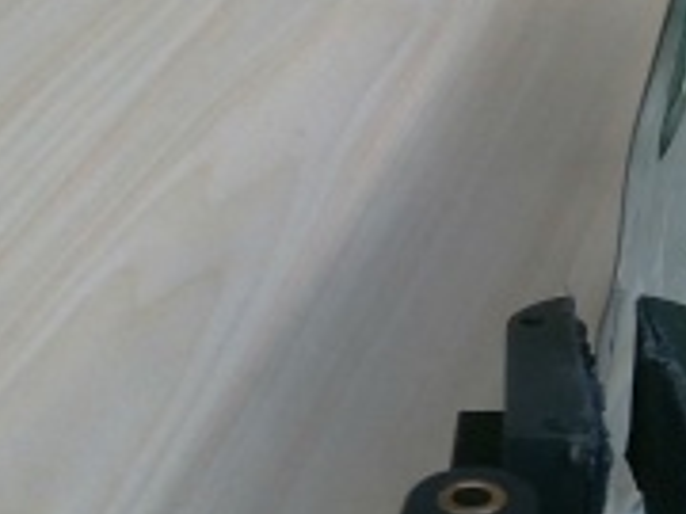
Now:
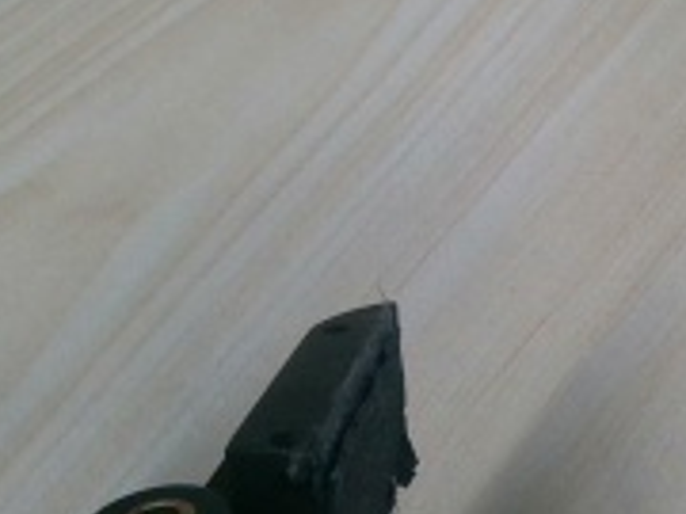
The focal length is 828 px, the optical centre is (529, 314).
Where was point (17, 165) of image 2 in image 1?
out of view
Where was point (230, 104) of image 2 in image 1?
[88, 424]
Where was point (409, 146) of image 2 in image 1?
[242, 427]
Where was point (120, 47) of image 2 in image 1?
out of view
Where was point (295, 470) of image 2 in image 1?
on the gripper
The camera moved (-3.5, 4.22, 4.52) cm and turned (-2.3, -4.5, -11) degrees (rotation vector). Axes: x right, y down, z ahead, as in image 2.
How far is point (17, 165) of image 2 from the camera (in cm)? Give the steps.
Match in image 1: out of view, so can't triangulate
Depth ~ 15.6 cm
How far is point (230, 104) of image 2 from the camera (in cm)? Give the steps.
Match in image 1: (88, 424)
Lens distortion: small
Corrected for the turn = (88, 424) rotated by (2.3, 4.5, 11) degrees = (160, 311)
Disparity in y = 311 - 104 = 207 px
Pixels from centre = 311 - 314 = -3 px
Depth = (focal length * move down - pixels from centre * move ahead) / disparity = (828 * 4.22 - (-3) * 4.52) / 207 = (3494.16 - (-13.56)) / 207 = 3507.72 / 207 = 16.9 cm
